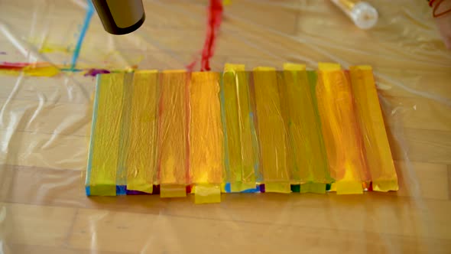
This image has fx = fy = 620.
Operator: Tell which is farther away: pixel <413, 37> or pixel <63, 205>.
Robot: pixel <413, 37>
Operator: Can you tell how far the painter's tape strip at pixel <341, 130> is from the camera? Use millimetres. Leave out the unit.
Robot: 857
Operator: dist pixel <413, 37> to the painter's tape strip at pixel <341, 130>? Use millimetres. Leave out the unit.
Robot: 213
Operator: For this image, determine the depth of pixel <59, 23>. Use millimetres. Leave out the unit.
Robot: 973
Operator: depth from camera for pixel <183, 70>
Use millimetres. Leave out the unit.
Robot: 923
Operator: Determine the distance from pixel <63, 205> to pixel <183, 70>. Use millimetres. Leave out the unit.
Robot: 262
